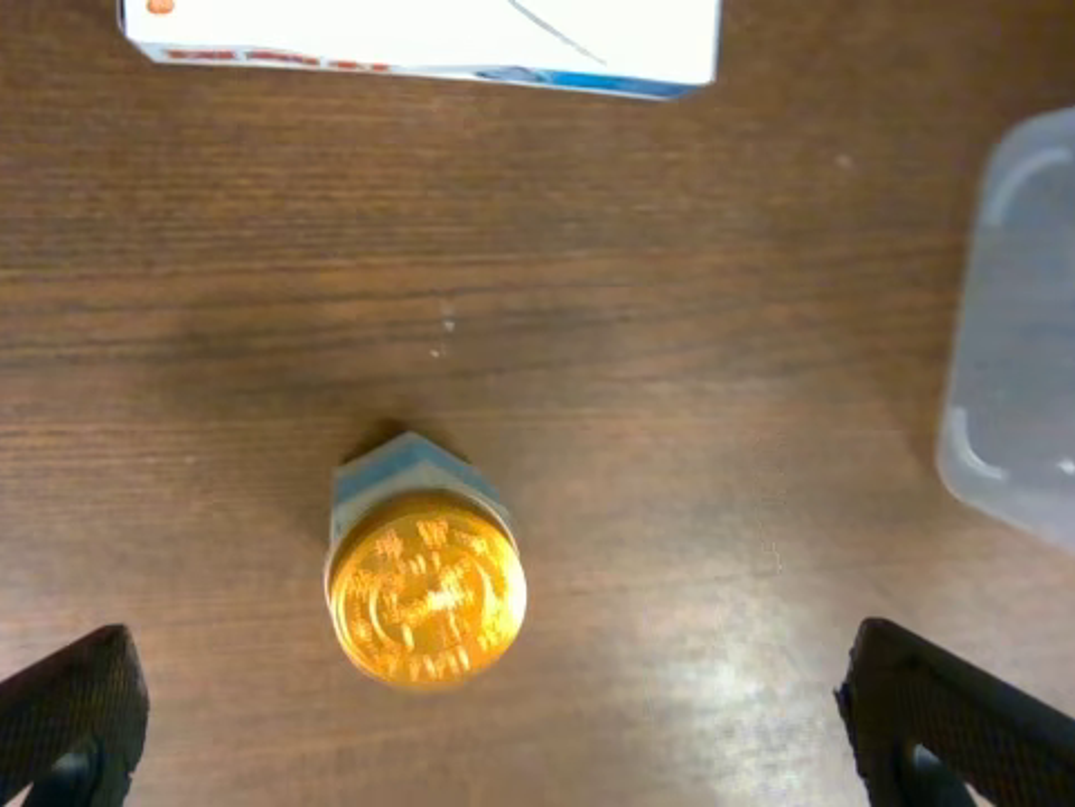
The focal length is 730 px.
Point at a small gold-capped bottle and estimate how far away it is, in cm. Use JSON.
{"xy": [426, 595], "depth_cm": 14.3}
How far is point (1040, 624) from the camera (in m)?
0.25
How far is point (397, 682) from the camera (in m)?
0.15
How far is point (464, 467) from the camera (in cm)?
18.1
